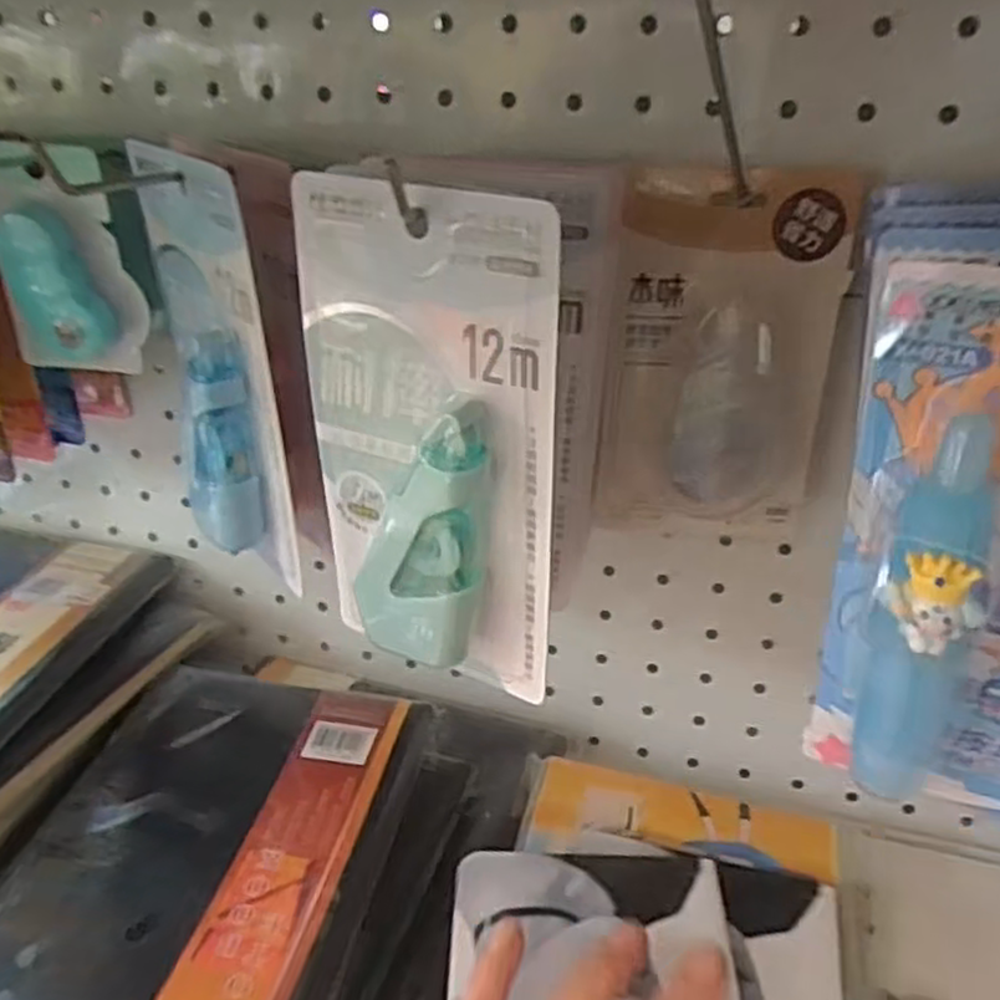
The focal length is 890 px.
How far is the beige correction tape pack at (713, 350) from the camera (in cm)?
32.4
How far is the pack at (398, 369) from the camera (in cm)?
25.8
